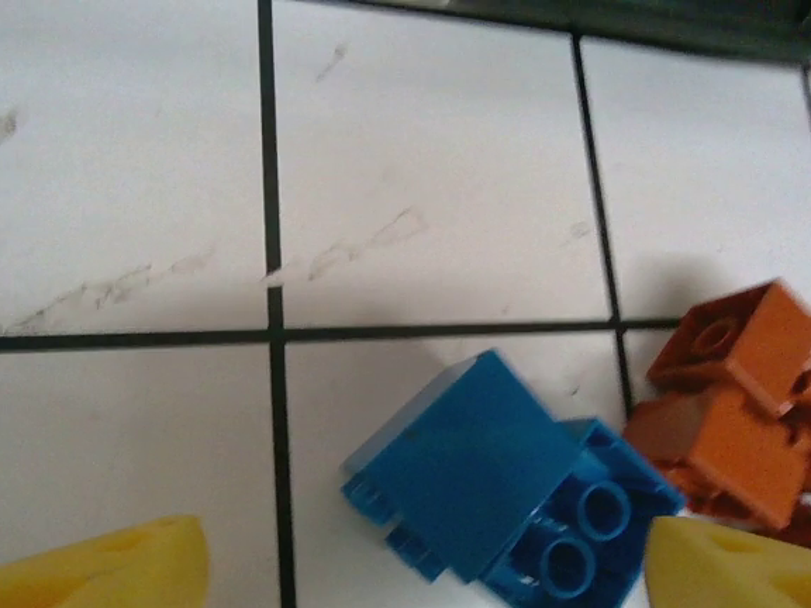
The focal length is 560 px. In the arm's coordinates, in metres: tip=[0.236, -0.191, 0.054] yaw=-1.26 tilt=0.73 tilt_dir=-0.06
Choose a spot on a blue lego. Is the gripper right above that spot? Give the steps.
Blue lego: pixel (504, 493)
Spot straight below the gripper: (390, 527)
Offset right in the image ~ 0.023 m
Offset up in the image ~ 0.006 m
Image right, in the arm's axes = (cos(yaw), sin(yaw)) = (cos(-1.26), sin(-1.26)) = (0.306, -0.952)
Image up, in the arm's axes = (-sin(yaw), cos(yaw)) = (0.952, 0.306)
Move = offset right * image right + offset up * image up = 0.023 * (0.306, -0.952) + 0.006 * (0.952, 0.306) = (0.013, -0.020) m
New position = tip + move = (0.236, -0.191) + (0.013, -0.020) = (0.249, -0.211) m
Length of the move = sqrt(0.013**2 + (-0.020)**2) = 0.024 m
Lined up (within 0.02 m)? 0.024 >= 0.02, so no
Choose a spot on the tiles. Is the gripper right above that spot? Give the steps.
Tiles: pixel (434, 169)
Spot straight below the gripper: (390, 527)
Offset right in the image ~ 0.017 m
Offset up in the image ~ 0.095 m
Image right, in the arm's axes = (cos(yaw), sin(yaw)) = (cos(-1.26), sin(-1.26)) = (0.306, -0.952)
Image up, in the arm's axes = (-sin(yaw), cos(yaw)) = (0.952, 0.306)
Move = offset right * image right + offset up * image up = 0.017 * (0.306, -0.952) + 0.095 * (0.952, 0.306) = (0.096, 0.013) m
New position = tip + move = (0.236, -0.191) + (0.096, 0.013) = (0.332, -0.178) m
Length of the move = sqrt(0.096**2 + 0.013**2) = 0.097 m
Lined up (within 0.02 m)? 0.097 >= 0.02, so no
